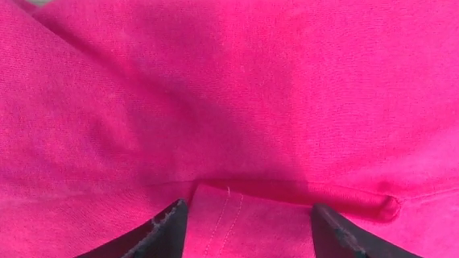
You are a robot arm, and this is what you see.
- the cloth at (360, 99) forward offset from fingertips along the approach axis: 4.4 cm.
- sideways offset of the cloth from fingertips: Right 5.4 cm.
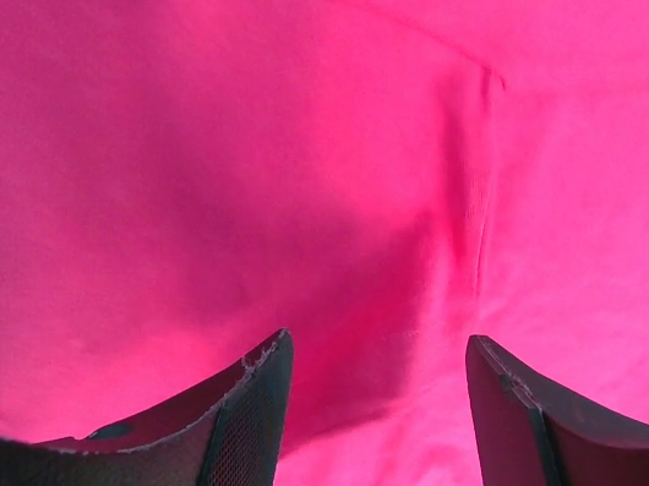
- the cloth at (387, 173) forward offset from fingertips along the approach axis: 5.5 cm.
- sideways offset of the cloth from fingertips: Right 0.2 cm.
